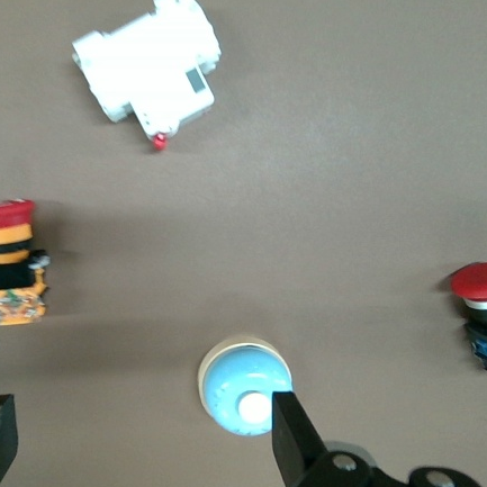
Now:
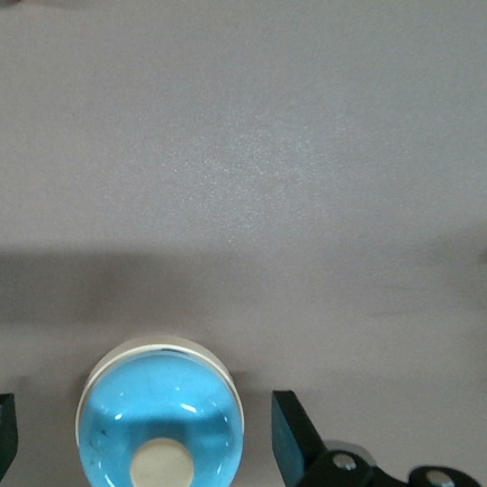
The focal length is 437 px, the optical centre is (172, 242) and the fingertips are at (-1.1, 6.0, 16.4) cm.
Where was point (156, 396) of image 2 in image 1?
[247, 371]
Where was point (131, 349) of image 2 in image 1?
[230, 345]
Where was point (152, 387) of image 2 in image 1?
[243, 366]
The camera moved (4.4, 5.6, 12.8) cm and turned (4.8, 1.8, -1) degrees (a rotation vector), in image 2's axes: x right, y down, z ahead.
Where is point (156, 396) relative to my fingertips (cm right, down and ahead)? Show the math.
Same point in image 1: (247, 371)
Lens distortion: small
Corrected for the turn = (247, 371) rotated by (-4.8, -1.8, 1) degrees = (232, 412)
Shift in x = 232 − 156 = 76 px
Pixels from centre = 232 − 172 = 60 px
Depth = (focal length × move right − pixels from centre × move ahead) ÷ shift = (437 × 4.4 − 60 × 12.8) ÷ 76 = (1922.8 − 768) ÷ 76 = 1154.8 ÷ 76 = 15.2 cm
Right of the camera = (x − centre x) × depth ÷ focal length = (156 − 172) × 15.2 ÷ 437 = -0.6 cm
Down from the camera = (y − centre y) × depth ÷ focal length = (396 − 242) × 15.2 ÷ 437 = 5.4 cm
From the fingertips = (right, down, depth) − fingertips = (-0.6, 5.4, 15.2) − (-1.1, 6.0, 16.4) = (0.5, -0.6, -1.2) cm
Would closing now pinch that exact spot? yes
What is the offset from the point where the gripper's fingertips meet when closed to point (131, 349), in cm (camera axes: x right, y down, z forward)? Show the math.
Same point in image 1: (230, 345)
Lens distortion: small
Corrected for the turn = (230, 345) rotated by (-4.8, -1.8, 1) degrees = (215, 385)
Shift in x = 215 − 131 = 84 px
Pixels from centre = 215 − 172 = 43 px
Depth = (focal length × move right − pixels from centre × move ahead) ÷ shift = (437 × 4.4 − 43 × 12.8) ÷ 84 = (1922.8 − 550.4) ÷ 84 = 1372.4 ÷ 84 = 16.3 cm
Right of the camera = (x − centre x) × depth ÷ focal length = (131 − 172) × 16.3 ÷ 437 = -1.5 cm
Down from the camera = (y − centre y) × depth ÷ focal length = (349 − 242) × 16.3 ÷ 437 = 4.0 cm
From the fingertips = (right, down, depth) − fingertips = (-1.5, 4.0, 16.3) − (-1.1, 6.0, 16.4) = (-0.4, -2.0, -0.1) cm
Would closing now pinch that exact spot? no
